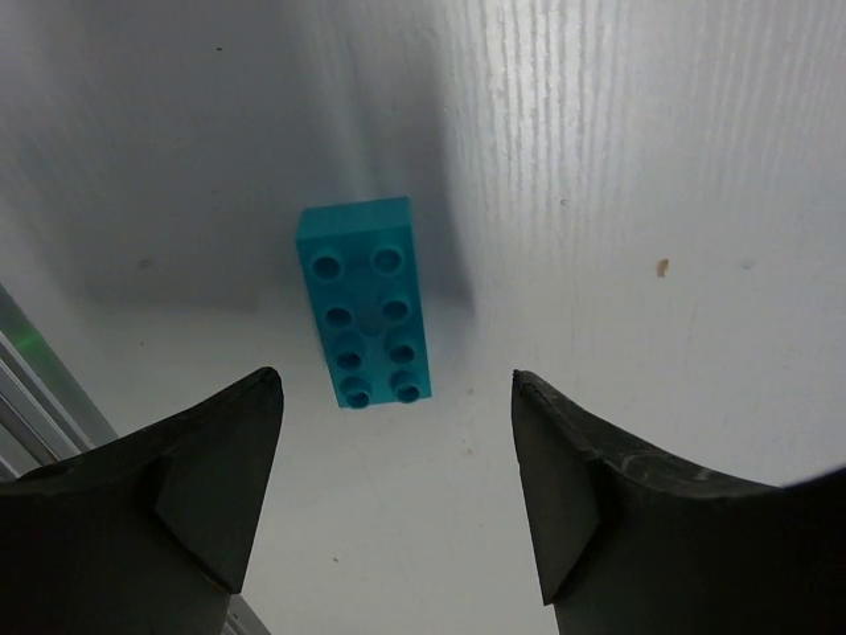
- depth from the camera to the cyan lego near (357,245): 13.7cm
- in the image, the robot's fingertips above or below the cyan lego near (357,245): below
